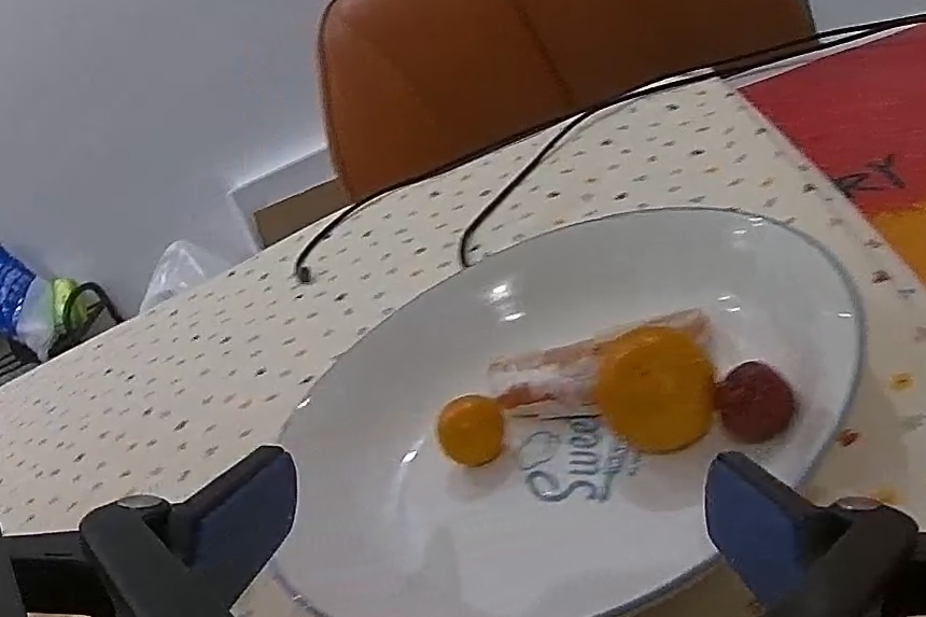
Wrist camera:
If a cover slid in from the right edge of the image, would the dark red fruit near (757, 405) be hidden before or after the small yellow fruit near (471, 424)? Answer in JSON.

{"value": "before"}

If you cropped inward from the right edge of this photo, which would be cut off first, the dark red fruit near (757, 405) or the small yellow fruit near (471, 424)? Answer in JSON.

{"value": "the dark red fruit"}

